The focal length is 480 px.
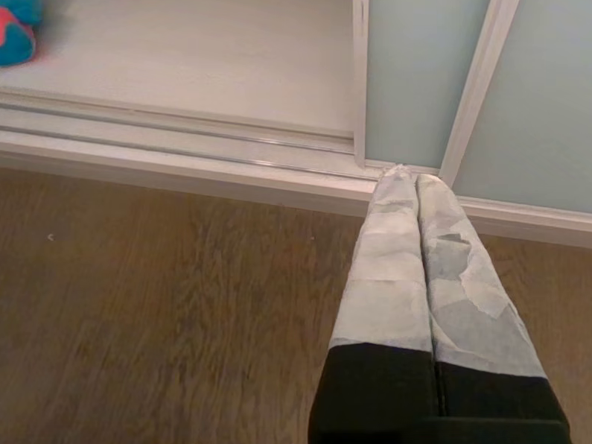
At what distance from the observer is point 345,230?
744 millimetres

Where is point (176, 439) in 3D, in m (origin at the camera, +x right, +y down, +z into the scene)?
(-0.150, 0.280, 0.650)

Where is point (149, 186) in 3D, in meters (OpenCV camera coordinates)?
(-0.230, -0.057, 0.808)

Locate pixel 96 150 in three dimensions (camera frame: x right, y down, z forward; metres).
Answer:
(-0.295, -0.108, 0.769)

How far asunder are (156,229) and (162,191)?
0.066 meters

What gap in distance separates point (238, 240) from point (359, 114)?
0.923 feet

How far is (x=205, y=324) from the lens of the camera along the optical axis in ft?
2.322

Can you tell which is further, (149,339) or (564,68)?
(149,339)

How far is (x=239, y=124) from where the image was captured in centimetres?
75.9

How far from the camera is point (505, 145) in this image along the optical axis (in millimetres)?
531

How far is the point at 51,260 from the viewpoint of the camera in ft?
2.536

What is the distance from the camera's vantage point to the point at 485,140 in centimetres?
53.0

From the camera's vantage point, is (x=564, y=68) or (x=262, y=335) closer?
(x=564, y=68)

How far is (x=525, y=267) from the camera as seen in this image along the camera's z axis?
2.262 feet

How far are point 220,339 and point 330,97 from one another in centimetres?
39.7

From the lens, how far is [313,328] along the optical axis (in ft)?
2.259

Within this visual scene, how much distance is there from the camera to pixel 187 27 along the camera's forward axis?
0.840m

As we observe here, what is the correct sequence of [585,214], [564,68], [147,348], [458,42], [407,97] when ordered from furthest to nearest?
[147,348]
[585,214]
[407,97]
[458,42]
[564,68]

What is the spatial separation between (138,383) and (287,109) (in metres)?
0.445

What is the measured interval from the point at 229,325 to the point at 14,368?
0.289m

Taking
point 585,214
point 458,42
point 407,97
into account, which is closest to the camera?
point 458,42

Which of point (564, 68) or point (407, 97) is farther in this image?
point (407, 97)

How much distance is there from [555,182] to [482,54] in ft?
0.795
